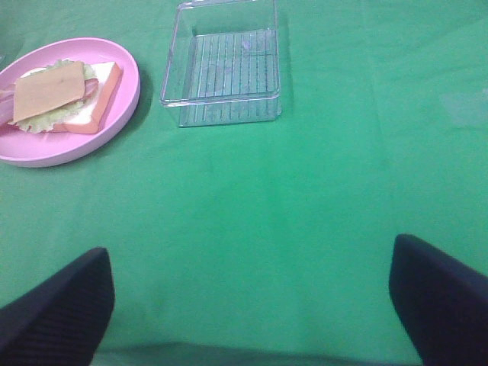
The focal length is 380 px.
With respect to the gripper tips, the lateral displacement of the plate located at <23, 149> is 249 millimeters left.
